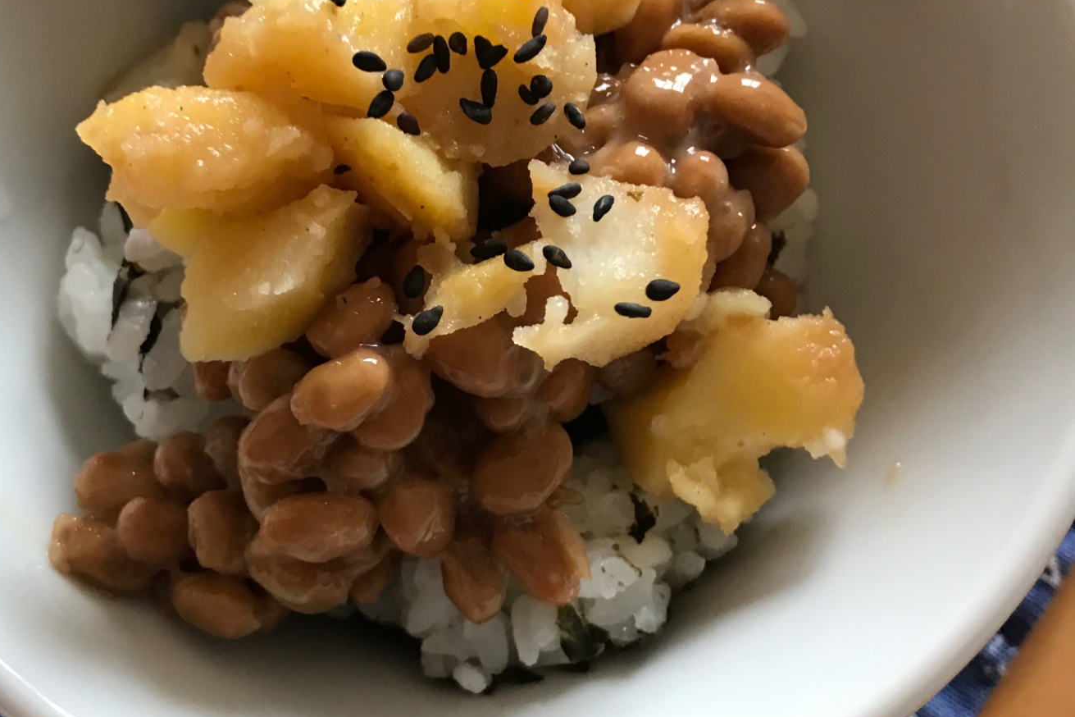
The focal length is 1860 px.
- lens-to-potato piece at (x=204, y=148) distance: 19.6 centimetres
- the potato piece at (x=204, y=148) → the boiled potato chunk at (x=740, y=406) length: 6.7 centimetres
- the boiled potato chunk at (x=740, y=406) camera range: 21.1 centimetres
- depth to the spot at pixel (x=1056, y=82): 20.9 centimetres
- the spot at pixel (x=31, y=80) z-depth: 23.2 centimetres
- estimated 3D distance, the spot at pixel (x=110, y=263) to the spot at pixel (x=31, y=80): 2.5 centimetres
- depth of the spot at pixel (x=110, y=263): 23.8 centimetres
